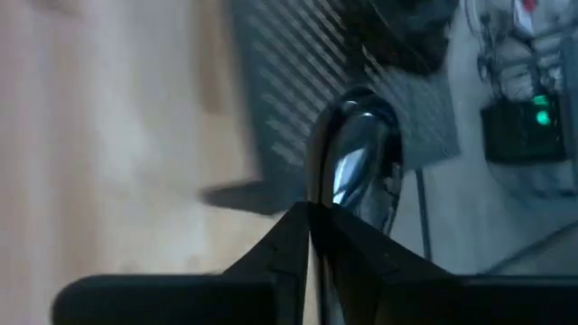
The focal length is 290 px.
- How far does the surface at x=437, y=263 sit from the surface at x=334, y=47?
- around 2.16 m
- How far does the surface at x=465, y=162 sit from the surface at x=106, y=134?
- around 2.53 m
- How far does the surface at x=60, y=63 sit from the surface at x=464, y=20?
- around 2.95 m
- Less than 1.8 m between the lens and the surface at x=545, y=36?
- no
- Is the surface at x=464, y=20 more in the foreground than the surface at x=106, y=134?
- no
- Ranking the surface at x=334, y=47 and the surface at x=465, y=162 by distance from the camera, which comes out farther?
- the surface at x=465, y=162
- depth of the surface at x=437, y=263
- around 1.99 m
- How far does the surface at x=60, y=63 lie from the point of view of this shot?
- around 0.25 m
